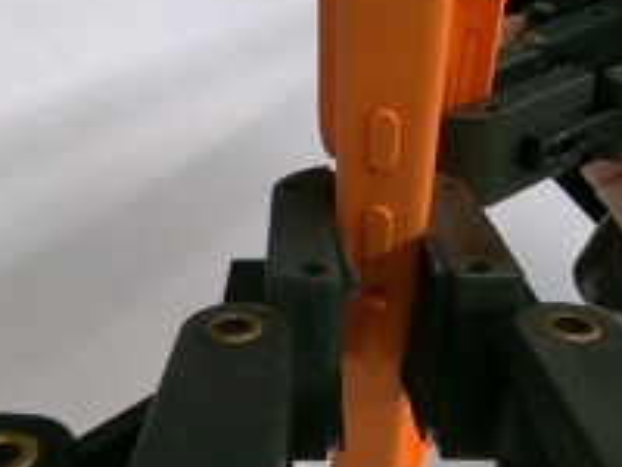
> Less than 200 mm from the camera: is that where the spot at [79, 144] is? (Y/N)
N
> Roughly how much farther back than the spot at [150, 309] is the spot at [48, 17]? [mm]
50
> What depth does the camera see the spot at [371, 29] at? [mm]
77
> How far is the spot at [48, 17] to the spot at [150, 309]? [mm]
147
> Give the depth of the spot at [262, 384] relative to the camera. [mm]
65
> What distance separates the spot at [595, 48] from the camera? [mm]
178
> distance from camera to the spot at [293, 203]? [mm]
100
